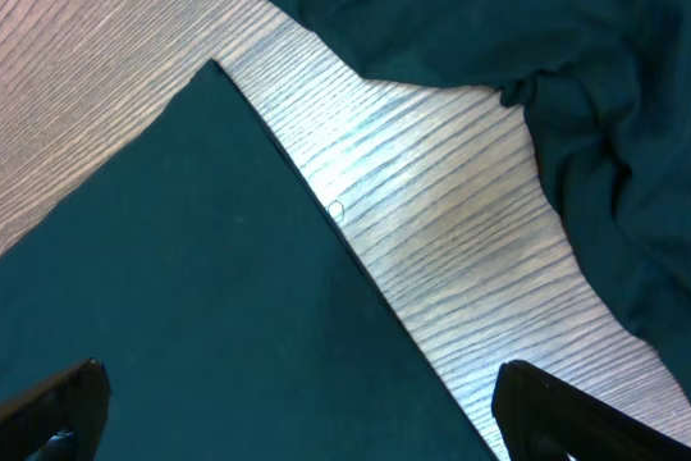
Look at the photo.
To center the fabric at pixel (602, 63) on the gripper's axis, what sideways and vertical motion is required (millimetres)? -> right: 161 millimetres, then up: 60 millimetres
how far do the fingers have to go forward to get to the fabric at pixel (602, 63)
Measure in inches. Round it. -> 7 inches
